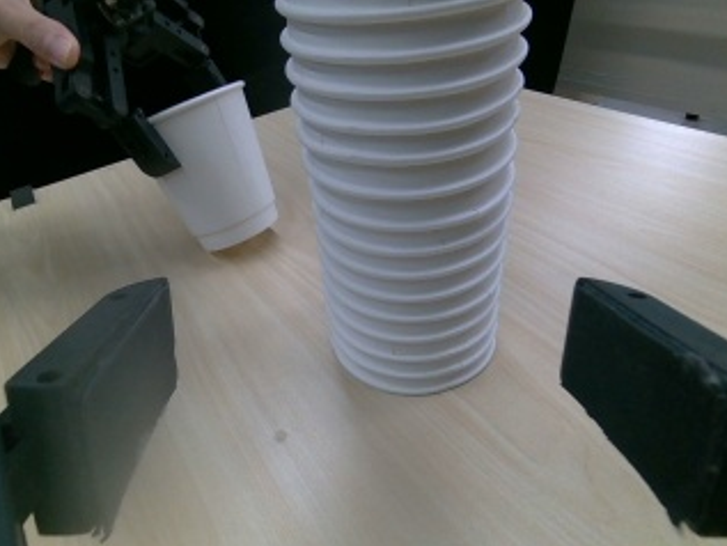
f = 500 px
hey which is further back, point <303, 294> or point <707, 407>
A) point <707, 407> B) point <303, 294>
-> B
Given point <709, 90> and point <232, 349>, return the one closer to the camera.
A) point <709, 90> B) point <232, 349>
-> B
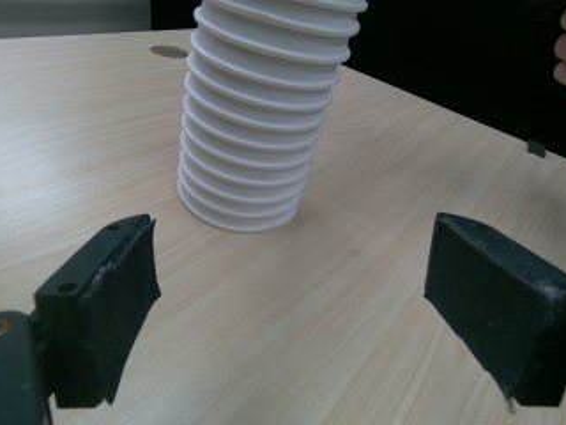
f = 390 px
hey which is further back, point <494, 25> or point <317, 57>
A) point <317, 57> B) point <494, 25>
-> B
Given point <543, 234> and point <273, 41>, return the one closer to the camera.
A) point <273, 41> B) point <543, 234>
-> A
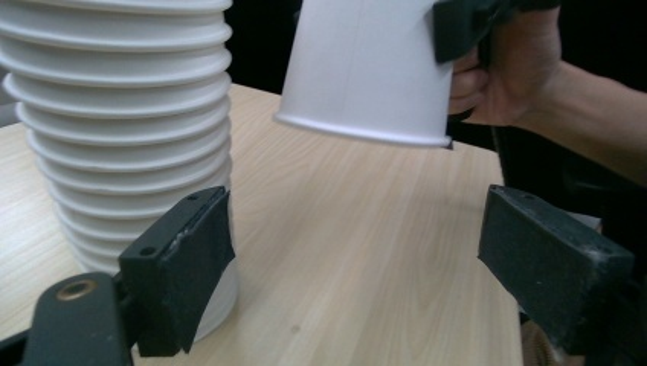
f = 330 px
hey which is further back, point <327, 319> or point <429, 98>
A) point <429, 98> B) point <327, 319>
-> B
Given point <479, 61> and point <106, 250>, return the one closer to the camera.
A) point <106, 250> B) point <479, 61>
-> A
